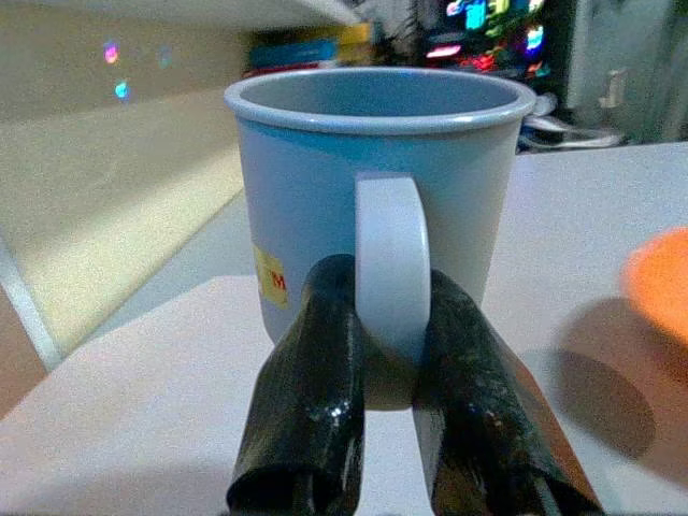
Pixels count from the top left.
real distance the light blue mug at pixel (376, 183) to point (148, 294) = 383 millimetres.
measured depth of the light blue mug at pixel (376, 183) = 84 millimetres.
point (299, 199) vs point (258, 431) depth delta = 39 millimetres.
lens-to-point (383, 135) distance = 85 millimetres.
point (148, 294) depth value = 412 millimetres.
distance camera to point (310, 247) = 106 millimetres.
